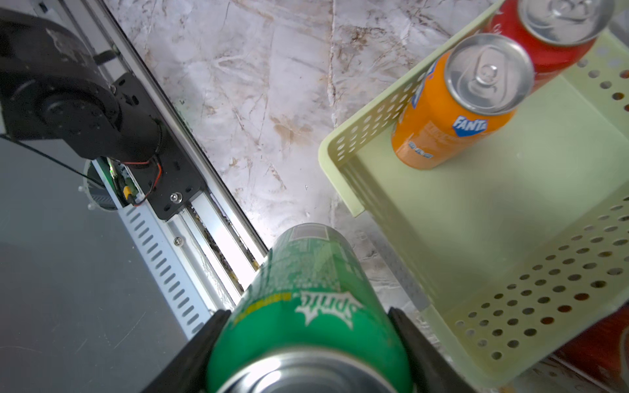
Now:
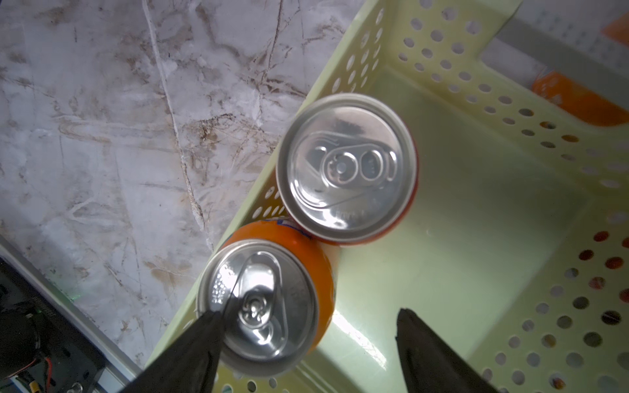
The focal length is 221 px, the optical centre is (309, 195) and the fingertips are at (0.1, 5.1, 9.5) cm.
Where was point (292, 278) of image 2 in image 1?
[520, 63]
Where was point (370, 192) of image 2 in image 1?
[577, 24]
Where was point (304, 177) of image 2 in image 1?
[537, 6]
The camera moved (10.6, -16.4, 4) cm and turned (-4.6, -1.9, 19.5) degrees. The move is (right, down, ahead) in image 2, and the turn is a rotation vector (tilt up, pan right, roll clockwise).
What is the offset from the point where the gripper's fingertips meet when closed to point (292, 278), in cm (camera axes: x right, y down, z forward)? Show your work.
In image 1: (520, 63)
Lens distortion: small
Corrected for the turn = (520, 63) rotated by (4.6, 1.9, -19.5) degrees = (484, -39)
Shift in y = -39 - 278 = -317 px
Pixels from centre = -39 - 195 = -234 px
Depth = (focal length · move down - pixels from centre · move ahead) / shift = (221 · (-16.4) - (-234) · 4) / (-317) = (-3624.4 - (-936)) / (-317) = -2688.4 / (-317) = 8.5 cm
Right of the camera ≈ -0.7 cm
Down from the camera ≈ 3.0 cm
Offset = (right, down, depth) - fingertips = (-0.7, 3.0, 8.5) - (0.1, 5.1, 9.5) = (-0.8, -2.1, -1.0) cm
Would the fingertips close on that exact spot? no
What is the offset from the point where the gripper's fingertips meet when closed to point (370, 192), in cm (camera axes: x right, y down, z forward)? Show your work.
In image 1: (577, 24)
Lens distortion: small
Corrected for the turn = (577, 24) rotated by (4.6, 1.9, -19.5) degrees = (535, -108)
Shift in y = -108 - 192 = -300 px
Pixels from centre = -108 - 195 = -303 px
Depth = (focal length · move down - pixels from centre · move ahead) / shift = (221 · (-16.4) - (-303) · 4) / (-300) = (-3624.4 - (-1212)) / (-300) = -2412.4 / (-300) = 8.0 cm
Right of the camera = (x - centre x) · depth / focal length = (370 - 309) · 8.0 / 221 = 2.2 cm
Down from the camera = (y - centre y) · depth / focal length = (192 - 195) · 8.0 / 221 = -0.1 cm
Offset = (right, down, depth) - fingertips = (2.2, -0.1, 8.0) - (0.1, 5.1, 9.5) = (2.1, -5.2, -1.5) cm
Would the fingertips close on that exact spot? no
